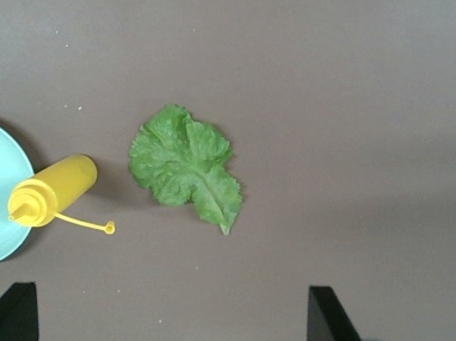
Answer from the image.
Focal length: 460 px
If the arm is centered on the leaf and needs to be centered on the yellow squeeze bottle at (38, 200), does it move left or right in the camera view? Return JSON. Answer: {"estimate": "left"}
Starting at the yellow squeeze bottle at (38, 200) in the picture, which horizontal direction leads away from the leaf, right or left? Return JSON. Answer: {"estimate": "left"}
